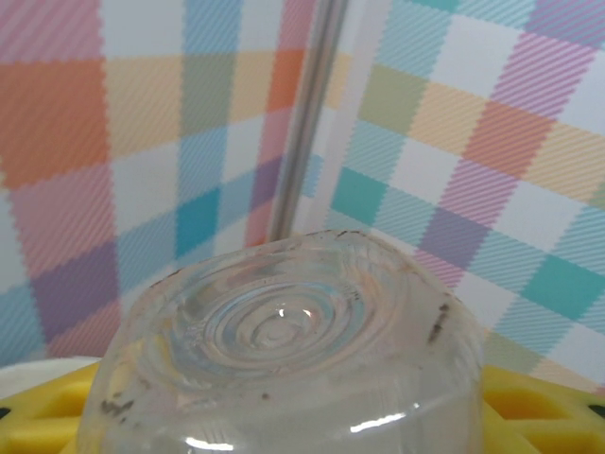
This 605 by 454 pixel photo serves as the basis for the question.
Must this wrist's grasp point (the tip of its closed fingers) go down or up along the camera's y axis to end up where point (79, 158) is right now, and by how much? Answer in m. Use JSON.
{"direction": "up", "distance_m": 0.093}

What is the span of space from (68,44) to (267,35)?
25.9 cm

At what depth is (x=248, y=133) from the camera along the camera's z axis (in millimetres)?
521

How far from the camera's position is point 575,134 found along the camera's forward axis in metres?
0.48

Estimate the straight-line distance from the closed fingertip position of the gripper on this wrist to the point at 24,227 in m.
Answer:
0.29

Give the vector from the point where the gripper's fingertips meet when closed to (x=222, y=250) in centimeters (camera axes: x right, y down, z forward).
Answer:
(-12.3, 0.1, 51.6)

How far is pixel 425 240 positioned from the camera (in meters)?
0.64

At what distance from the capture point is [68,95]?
276 mm

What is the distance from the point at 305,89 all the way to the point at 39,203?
429 millimetres

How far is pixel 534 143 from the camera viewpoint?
50.4cm

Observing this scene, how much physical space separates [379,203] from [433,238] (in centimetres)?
10.8

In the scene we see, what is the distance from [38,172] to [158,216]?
15.4cm

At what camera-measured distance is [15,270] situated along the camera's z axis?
0.30m

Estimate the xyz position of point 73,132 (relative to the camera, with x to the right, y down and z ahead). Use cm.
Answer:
(-17.8, -7.6, 29.2)

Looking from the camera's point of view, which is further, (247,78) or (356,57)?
(356,57)

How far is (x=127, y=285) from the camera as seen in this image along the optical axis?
1.418ft

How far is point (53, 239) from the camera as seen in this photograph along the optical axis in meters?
0.32

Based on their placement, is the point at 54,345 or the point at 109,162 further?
the point at 54,345

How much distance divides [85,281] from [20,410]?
0.35m

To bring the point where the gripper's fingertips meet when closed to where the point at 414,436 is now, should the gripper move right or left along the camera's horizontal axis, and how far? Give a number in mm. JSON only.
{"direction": "right", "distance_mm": 17}

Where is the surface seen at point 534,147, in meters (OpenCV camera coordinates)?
(0.327, -0.112, 0.506)

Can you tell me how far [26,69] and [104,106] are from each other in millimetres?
65

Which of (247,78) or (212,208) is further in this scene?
(212,208)

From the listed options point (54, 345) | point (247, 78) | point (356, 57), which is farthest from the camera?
point (356, 57)

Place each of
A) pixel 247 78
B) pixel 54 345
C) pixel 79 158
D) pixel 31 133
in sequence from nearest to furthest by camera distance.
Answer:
pixel 31 133 < pixel 79 158 < pixel 54 345 < pixel 247 78

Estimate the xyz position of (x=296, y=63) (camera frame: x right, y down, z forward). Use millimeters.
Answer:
(-1, -246, 554)

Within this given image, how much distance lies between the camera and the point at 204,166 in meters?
0.47
